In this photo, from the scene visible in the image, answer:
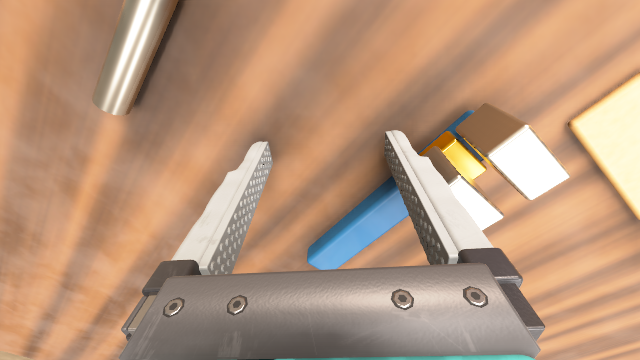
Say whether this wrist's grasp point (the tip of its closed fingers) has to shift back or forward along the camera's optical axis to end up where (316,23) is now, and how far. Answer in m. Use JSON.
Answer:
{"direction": "back", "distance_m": 0.038}

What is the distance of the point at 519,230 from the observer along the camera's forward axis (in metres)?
0.20

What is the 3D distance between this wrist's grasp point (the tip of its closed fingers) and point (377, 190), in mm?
48

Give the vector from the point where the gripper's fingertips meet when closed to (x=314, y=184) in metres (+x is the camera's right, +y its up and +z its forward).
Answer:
(-0.008, -0.024, 0.017)

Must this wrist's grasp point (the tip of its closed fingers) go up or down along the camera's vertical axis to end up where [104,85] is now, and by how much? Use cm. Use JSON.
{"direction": "up", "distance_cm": 2.8}

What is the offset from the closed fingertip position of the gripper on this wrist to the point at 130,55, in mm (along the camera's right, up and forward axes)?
(-98, 40, -43)

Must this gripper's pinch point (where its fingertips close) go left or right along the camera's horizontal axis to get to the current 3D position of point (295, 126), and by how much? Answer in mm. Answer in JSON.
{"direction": "left", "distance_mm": 20}

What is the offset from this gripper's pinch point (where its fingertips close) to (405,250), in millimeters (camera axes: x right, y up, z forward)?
(70, -82, 52)

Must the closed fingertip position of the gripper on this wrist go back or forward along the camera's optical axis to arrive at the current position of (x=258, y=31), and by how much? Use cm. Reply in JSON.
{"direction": "back", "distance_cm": 3.5}

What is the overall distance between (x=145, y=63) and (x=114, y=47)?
1.3 cm

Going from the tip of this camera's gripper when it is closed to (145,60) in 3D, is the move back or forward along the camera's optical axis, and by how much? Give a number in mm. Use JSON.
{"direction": "back", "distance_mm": 38}

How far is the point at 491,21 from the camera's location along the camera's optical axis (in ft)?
0.42

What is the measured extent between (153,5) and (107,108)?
0.206ft

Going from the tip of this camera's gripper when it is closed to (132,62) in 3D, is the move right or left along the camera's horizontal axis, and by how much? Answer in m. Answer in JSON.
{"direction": "left", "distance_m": 0.099}

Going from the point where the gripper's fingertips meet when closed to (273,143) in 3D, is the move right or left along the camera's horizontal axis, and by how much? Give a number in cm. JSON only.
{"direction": "left", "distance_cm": 3.5}

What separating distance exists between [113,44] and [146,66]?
0.01 metres

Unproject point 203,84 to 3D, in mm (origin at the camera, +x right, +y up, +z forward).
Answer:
(-68, 56, 147)

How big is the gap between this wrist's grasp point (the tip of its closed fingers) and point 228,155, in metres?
0.07

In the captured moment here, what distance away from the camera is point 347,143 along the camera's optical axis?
165 millimetres

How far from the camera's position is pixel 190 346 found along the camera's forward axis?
0.167 ft
